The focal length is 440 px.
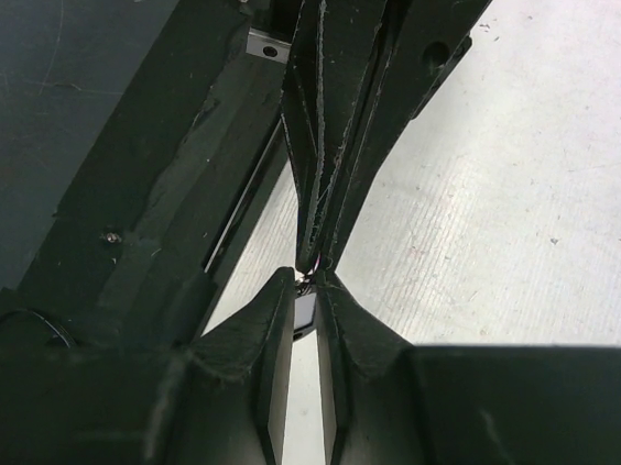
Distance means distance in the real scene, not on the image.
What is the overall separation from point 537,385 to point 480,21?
0.426 meters

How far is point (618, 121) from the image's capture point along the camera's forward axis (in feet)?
1.174

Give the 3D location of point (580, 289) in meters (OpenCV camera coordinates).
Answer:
(0.207, 0.044, 0.328)

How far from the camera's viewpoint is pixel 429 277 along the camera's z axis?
0.334 metres

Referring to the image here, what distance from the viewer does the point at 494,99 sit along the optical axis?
0.366m

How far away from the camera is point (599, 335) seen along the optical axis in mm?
320

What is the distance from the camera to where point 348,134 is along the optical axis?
0.133 meters

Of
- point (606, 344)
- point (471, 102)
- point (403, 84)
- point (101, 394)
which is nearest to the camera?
point (101, 394)

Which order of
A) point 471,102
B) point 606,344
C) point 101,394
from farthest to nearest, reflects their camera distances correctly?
point 471,102 > point 606,344 > point 101,394

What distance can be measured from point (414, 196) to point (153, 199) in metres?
0.212

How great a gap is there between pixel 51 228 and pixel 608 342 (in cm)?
44.2

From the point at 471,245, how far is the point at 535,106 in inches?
5.40

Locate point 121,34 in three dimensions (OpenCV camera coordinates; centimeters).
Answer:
(-17.2, -18.1, 39.1)

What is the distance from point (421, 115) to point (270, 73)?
136 millimetres

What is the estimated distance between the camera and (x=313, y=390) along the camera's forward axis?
317mm

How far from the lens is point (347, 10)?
0.384ft

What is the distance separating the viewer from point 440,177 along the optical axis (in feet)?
1.153

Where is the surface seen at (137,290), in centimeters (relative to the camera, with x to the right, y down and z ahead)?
(-13.5, 4.5, 33.8)

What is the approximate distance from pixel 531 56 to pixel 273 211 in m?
0.263

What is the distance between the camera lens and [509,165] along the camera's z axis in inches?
13.86

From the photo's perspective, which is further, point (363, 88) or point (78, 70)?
point (78, 70)

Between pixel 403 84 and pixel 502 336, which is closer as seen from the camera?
pixel 403 84

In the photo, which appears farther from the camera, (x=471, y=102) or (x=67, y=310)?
(x=471, y=102)
